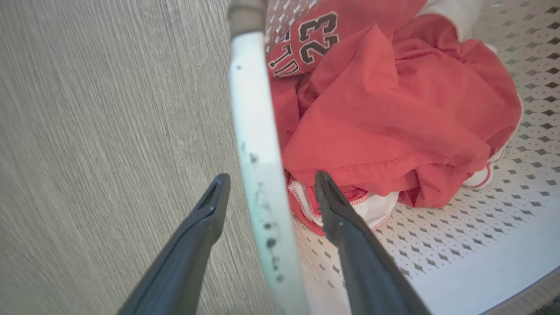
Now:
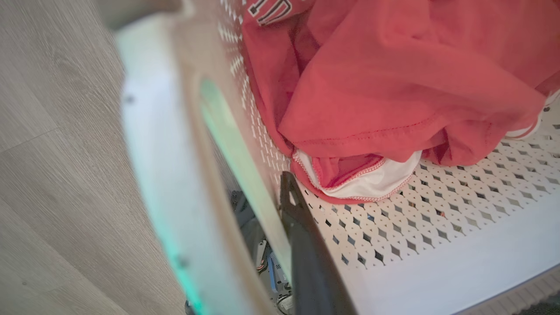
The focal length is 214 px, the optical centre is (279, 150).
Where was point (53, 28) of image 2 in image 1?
out of view
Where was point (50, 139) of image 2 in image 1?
out of view
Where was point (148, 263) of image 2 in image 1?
out of view
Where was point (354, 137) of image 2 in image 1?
moved
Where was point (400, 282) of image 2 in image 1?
out of view
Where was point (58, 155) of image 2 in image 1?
out of view
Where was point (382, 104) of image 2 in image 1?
moved
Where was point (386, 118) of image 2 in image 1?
moved
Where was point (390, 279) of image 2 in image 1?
out of view
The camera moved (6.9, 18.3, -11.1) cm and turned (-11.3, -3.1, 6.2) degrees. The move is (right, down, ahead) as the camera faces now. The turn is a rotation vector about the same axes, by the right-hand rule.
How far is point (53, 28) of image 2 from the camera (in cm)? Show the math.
Match in image 1: out of view, so can't triangulate
Estimated depth ≈ 29.9 cm
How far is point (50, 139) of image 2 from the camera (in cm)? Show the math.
Match in image 1: out of view, so can't triangulate
Estimated depth ≈ 35.5 cm
